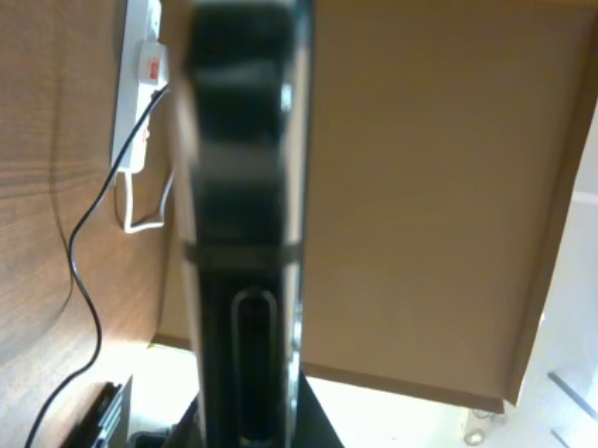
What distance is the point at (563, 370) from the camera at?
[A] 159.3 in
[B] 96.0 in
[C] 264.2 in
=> B
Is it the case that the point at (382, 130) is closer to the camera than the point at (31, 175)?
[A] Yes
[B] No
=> B
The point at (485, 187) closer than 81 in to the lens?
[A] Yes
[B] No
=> A
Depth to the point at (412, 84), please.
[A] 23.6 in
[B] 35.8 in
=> B
